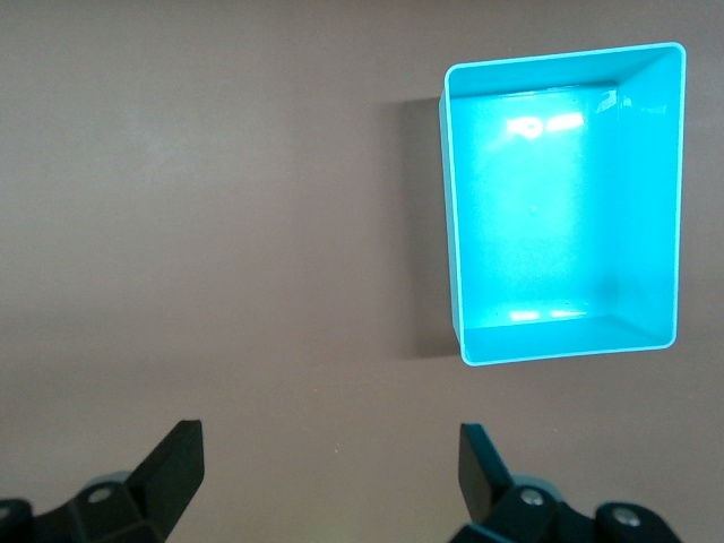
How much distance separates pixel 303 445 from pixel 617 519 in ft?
1.888

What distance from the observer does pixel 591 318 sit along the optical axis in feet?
1.900

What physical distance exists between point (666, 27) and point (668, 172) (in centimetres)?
19.8

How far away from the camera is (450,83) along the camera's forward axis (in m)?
0.486

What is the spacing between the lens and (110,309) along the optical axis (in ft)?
1.926

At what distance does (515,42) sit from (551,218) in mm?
220

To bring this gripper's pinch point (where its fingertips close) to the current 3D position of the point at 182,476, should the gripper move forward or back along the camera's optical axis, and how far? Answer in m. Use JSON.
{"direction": "back", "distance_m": 0.031}

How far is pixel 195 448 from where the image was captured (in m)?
0.144

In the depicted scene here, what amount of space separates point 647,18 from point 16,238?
2.757 ft

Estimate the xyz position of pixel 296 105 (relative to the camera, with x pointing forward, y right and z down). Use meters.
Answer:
(0.540, -0.084, -0.207)

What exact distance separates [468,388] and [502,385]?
0.047m

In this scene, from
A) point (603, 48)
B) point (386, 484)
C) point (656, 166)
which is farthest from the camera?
point (386, 484)

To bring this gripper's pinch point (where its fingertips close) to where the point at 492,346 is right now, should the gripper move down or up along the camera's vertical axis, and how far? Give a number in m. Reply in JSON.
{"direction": "down", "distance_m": 0.029}

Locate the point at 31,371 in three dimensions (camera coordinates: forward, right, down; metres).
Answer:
(0.603, -0.464, 0.137)

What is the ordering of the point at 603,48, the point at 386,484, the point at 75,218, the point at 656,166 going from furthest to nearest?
the point at 386,484 → the point at 75,218 → the point at 603,48 → the point at 656,166

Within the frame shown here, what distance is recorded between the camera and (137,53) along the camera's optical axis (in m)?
0.531

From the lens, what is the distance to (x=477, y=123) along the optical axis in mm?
542

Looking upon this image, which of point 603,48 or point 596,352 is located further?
point 603,48

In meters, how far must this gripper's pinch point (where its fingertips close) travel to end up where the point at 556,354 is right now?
0.395

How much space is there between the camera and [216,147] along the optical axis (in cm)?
54.9

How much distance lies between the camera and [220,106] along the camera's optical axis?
21.30 inches

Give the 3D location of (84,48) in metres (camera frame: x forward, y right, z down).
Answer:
(0.530, -0.343, -0.276)

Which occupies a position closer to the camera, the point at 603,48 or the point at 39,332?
the point at 603,48

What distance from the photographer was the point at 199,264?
1.889 ft

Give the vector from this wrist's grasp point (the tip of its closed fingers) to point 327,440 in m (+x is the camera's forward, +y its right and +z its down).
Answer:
(0.454, -0.042, 0.177)

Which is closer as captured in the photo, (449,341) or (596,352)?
(596,352)

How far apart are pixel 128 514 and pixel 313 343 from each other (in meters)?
0.494
